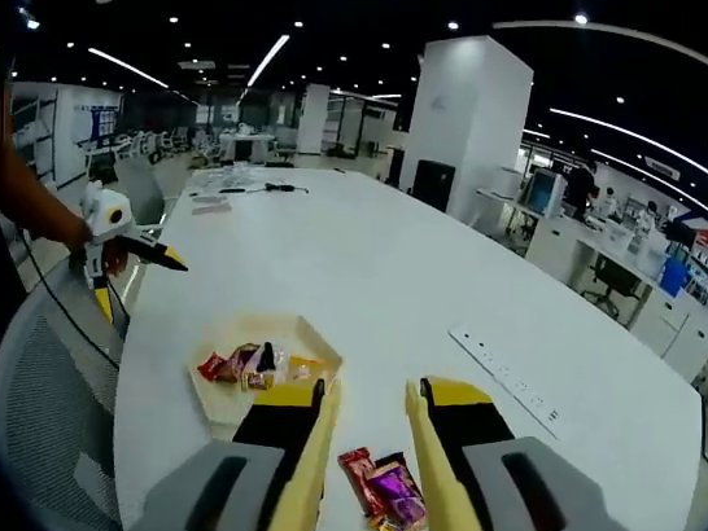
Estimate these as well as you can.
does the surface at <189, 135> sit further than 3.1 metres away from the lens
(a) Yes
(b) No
(a) Yes
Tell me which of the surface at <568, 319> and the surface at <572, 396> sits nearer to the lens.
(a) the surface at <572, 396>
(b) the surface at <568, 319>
(a) the surface at <572, 396>
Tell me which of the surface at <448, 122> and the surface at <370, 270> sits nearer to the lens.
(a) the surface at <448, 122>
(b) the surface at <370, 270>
(b) the surface at <370, 270>
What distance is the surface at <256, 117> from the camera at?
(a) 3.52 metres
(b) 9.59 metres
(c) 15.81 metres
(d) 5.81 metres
(d) 5.81 metres
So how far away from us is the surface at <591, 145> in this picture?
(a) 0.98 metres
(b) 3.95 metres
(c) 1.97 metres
(b) 3.95 metres
